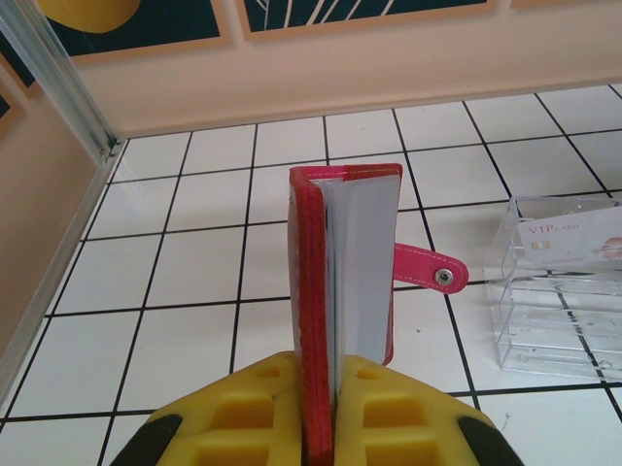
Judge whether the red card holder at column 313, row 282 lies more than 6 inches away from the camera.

no

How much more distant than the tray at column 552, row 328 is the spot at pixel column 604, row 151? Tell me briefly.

Just about 4.9 inches.

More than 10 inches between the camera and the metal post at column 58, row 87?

yes

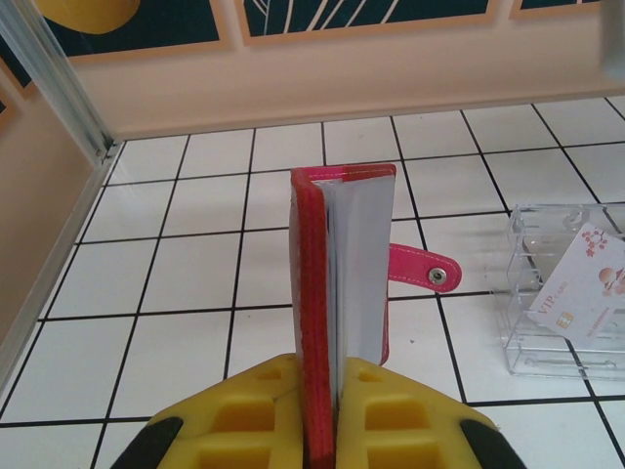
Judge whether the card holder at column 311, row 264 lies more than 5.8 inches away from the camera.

no

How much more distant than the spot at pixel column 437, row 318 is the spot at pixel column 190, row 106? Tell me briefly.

Just about 9.3 inches.

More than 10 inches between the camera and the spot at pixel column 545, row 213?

yes

